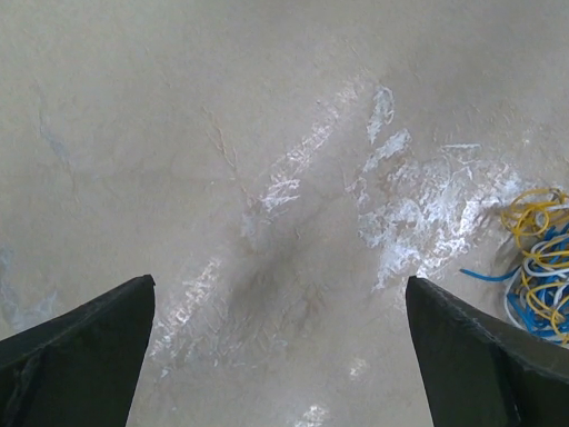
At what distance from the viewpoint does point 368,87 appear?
248 mm

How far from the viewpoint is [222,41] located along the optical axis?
0.251 meters

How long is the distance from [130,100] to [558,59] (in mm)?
249

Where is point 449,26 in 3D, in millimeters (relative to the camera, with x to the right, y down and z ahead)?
(95, -108, 245)

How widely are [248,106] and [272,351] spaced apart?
14.2 cm

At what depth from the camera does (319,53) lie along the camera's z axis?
9.81 inches

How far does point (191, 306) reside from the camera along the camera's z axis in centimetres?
25.2

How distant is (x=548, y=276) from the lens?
0.218m

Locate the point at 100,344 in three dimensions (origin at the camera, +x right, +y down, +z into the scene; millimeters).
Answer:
(-46, 32, 109)

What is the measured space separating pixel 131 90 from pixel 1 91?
0.248 ft

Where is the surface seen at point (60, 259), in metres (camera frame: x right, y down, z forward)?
(-0.129, 0.027, 0.255)

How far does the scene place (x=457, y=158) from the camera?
245mm

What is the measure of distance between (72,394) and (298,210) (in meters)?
0.168

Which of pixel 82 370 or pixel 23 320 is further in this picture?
pixel 23 320

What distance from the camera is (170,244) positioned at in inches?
9.94

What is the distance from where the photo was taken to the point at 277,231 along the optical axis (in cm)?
25.0

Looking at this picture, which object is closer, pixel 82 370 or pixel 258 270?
pixel 82 370

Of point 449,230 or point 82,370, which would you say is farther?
point 449,230

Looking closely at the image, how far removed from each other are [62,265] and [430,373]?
21.7 cm

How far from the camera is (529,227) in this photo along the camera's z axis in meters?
0.241

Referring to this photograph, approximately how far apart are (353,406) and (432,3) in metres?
0.237
